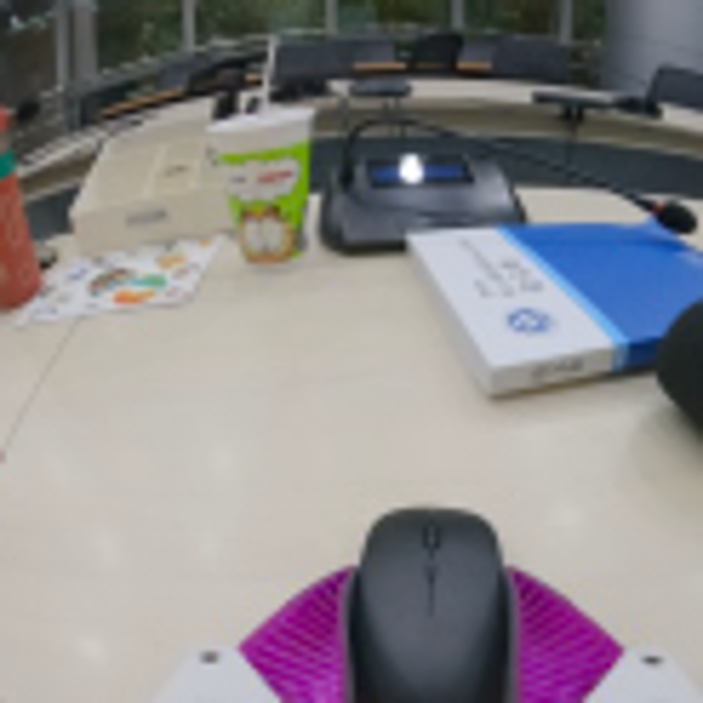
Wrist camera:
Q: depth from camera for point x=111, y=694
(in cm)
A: 15.4 cm
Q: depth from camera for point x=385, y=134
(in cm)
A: 152.1 cm
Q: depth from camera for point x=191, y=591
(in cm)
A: 19.8 cm
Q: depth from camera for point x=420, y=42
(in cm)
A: 226.8 cm
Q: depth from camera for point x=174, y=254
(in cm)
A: 50.2 cm
